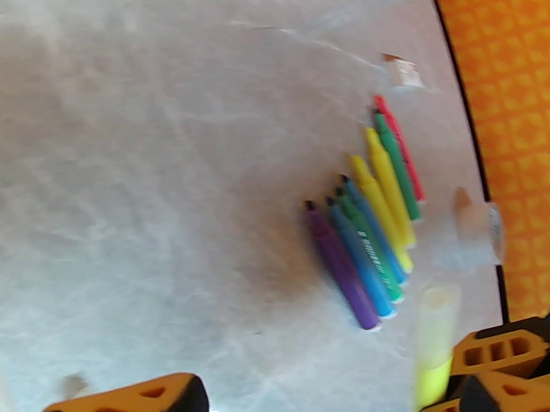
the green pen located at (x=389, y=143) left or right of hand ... Right.
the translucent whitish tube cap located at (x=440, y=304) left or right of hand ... Right.
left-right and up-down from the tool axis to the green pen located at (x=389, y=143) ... 81mm to the right, then 69mm down.
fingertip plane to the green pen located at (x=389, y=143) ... 311mm.
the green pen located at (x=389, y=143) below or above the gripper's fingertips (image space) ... Above.
